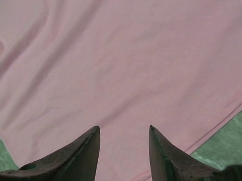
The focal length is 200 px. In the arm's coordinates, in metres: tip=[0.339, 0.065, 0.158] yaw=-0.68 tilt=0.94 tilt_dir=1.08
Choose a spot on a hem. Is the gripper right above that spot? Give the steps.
Hem: at (193, 146)
Where the gripper would land: (154, 123)
Offset right in the picture ≈ 0.054 m
Offset up in the picture ≈ -0.031 m
Picture right, in the arm's axes = (cos(yaw), sin(yaw)) = (cos(-0.68), sin(-0.68)) = (0.778, -0.629)
Picture up, in the arm's axes = (-sin(yaw), cos(yaw)) = (0.629, 0.778)
Move = offset right · picture right + offset up · picture up = 0.054 · (0.778, -0.629) + (-0.031) · (0.629, 0.778) = (0.023, -0.058) m
New position = tip + move = (0.339, 0.065) + (0.023, -0.058) = (0.362, 0.007) m
Length of the move = √(0.023² + (-0.058)²) = 0.062 m
Lined up (within 0.02 m)? 0.062 ≥ 0.02, so no
